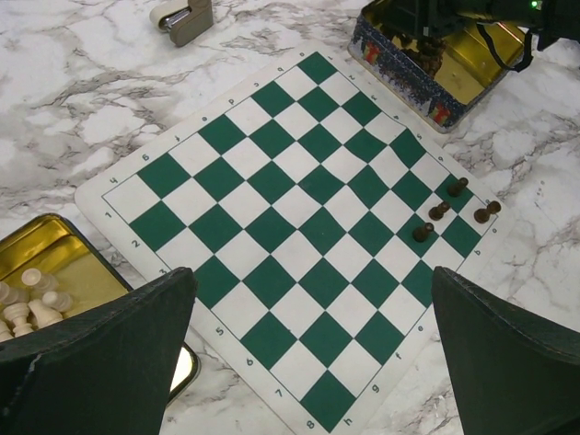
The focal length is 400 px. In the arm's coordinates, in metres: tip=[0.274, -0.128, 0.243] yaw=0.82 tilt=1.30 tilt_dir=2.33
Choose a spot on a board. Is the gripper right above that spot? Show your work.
Board: at (277, 195)
Spot straight below the gripper: (267, 350)
Offset right in the image ≈ 0.002 m
Offset up in the image ≈ 0.151 m
Image right, in the arm's axes = (cos(yaw), sin(yaw)) = (cos(0.82), sin(0.82)) = (0.682, 0.731)
Image up, in the arm's axes = (-sin(yaw), cos(yaw)) = (-0.731, 0.682)
Move = offset right × image right + offset up × image up = 0.002 × (0.682, 0.731) + 0.151 × (-0.731, 0.682) = (-0.109, 0.104) m
Goal = tip + move = (0.274, -0.128) + (-0.109, 0.104) = (0.165, -0.024) m
Length of the move = √((-0.109)² + 0.104²) = 0.151 m
Lined up (within 0.02 m)? 0.151 ≥ 0.02, so no
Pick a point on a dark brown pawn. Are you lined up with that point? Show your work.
Dark brown pawn: at (423, 230)
Spot straight below the gripper: (267, 350)
Offset right in the image ≈ 0.154 m
Offset up in the image ≈ 0.121 m
Image right, in the arm's axes = (cos(yaw), sin(yaw)) = (cos(0.82), sin(0.82)) = (0.682, 0.731)
Image up, in the arm's axes = (-sin(yaw), cos(yaw)) = (-0.731, 0.682)
Move = offset right × image right + offset up × image up = 0.154 × (0.682, 0.731) + 0.121 × (-0.731, 0.682) = (0.017, 0.195) m
Goal = tip + move = (0.274, -0.128) + (0.017, 0.195) = (0.291, 0.067) m
Length of the move = √(0.017² + 0.195²) = 0.196 m
Lined up (within 0.02 m)? 0.196 ≥ 0.02, so no
